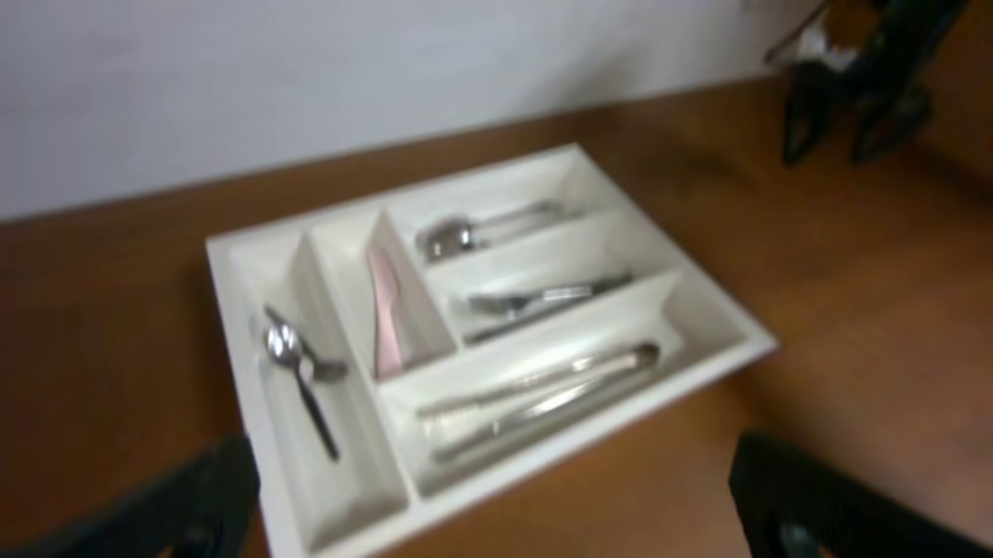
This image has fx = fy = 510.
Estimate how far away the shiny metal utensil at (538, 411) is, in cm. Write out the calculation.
Physical span ~ 23.1 cm
Edges: (440, 461), (659, 350)
Span in pixels = sqrt((659 - 440)**2 + (461 - 350)**2) = 246 px
Depth = focal length * physical span / span in pixels = 510 * 23.1 / 246 = 47.9 cm
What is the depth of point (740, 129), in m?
0.793
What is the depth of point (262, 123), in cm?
60.5
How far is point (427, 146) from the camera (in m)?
0.704
